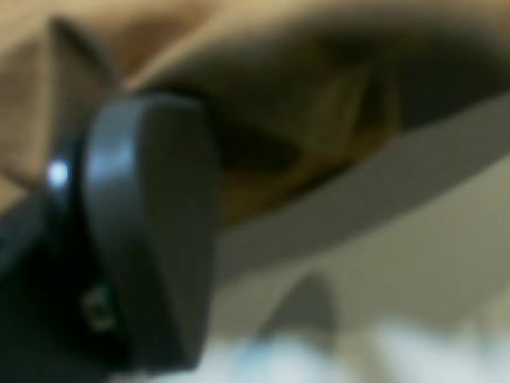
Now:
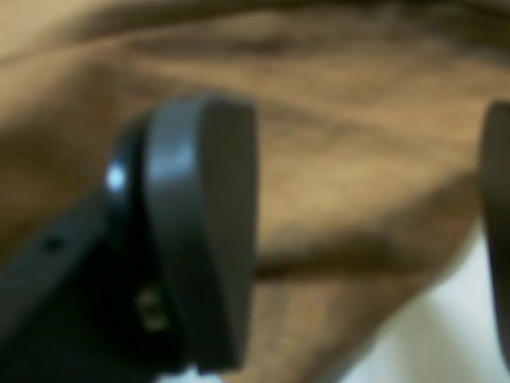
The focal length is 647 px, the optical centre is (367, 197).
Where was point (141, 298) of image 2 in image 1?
on the gripper
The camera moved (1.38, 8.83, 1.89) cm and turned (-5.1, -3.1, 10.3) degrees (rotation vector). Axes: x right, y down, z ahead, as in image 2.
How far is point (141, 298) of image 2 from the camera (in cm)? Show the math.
Match in image 1: it moves with the camera, so can't triangulate
Depth ≈ 8.7 cm
